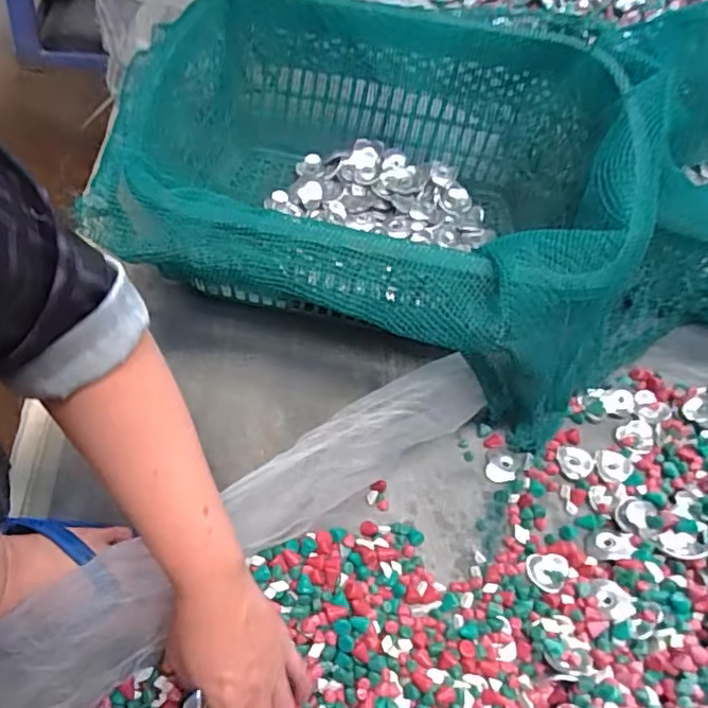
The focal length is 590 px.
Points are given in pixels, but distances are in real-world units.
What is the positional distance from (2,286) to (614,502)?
55.1 cm

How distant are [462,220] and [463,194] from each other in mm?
31

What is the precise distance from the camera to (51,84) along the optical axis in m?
1.071

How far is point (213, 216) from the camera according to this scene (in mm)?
500

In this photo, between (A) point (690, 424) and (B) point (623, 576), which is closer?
(B) point (623, 576)

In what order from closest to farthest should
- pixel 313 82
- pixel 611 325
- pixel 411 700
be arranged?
pixel 411 700 < pixel 611 325 < pixel 313 82

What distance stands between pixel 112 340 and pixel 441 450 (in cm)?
38.0

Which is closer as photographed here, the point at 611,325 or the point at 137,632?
the point at 137,632

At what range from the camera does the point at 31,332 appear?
273 mm

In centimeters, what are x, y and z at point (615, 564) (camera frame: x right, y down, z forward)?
(22.6, 19.3, 55.0)

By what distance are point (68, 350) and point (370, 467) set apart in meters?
0.272

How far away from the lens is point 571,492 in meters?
0.595

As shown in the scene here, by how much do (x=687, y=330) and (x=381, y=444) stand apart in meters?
0.423

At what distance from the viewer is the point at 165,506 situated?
34.4cm

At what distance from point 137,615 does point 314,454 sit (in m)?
0.191

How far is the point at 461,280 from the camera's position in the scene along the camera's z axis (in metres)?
0.522

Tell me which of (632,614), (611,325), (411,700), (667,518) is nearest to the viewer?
(411,700)

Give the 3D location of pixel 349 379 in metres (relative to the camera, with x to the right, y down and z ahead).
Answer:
(-0.011, 0.033, 0.623)

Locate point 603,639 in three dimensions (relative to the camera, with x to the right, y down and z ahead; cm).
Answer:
(20.2, 24.2, 50.1)

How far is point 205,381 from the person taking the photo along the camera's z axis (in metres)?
0.598

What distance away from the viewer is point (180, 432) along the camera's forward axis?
1.142 feet

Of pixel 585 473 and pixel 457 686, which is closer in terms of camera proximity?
pixel 457 686

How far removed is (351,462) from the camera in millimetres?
478
